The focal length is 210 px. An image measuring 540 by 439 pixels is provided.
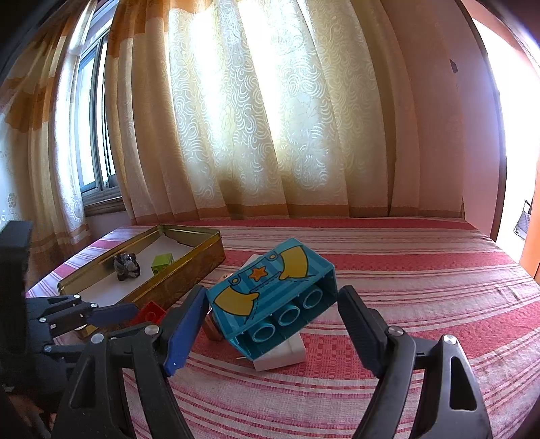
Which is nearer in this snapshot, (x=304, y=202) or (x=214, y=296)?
(x=214, y=296)

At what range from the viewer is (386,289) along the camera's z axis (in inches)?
9.39

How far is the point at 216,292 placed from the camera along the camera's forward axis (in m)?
0.11

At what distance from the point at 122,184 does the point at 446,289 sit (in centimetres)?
90.1

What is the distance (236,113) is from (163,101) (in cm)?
22.6

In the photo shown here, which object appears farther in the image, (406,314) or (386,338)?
(406,314)

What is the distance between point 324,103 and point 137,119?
521mm

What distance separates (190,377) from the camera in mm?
150

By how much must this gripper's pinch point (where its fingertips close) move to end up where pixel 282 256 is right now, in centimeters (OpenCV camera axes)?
(0.5, -2.3, -1.3)

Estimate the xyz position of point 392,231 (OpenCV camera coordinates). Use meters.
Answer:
(0.258, -0.003, 0.393)

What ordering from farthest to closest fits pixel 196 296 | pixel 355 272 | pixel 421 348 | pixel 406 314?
1. pixel 355 272
2. pixel 406 314
3. pixel 196 296
4. pixel 421 348

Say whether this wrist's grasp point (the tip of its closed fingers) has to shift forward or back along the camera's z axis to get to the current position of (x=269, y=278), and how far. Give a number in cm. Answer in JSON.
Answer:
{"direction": "back", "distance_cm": 2.3}

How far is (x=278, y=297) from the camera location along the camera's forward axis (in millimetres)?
95

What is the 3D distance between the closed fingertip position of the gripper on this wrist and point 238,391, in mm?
105

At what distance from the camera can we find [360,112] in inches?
14.97

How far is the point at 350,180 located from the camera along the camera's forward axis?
462 millimetres

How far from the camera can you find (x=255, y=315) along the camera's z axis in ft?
0.29

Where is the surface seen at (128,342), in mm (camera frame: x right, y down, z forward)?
(-60, 46, 62)

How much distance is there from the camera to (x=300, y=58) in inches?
13.03

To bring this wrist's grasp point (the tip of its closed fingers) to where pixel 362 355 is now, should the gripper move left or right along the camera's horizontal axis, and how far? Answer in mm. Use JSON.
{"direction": "right", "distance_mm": 39}

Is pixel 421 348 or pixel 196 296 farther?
pixel 196 296

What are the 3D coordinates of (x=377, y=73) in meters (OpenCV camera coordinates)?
(0.235, -0.356, 0.314)

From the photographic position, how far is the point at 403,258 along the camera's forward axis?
0.30m

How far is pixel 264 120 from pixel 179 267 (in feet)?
1.17

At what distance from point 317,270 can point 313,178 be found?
1.310 ft

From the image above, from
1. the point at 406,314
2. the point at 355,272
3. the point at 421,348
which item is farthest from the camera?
the point at 355,272

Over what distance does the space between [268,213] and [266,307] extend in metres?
0.45
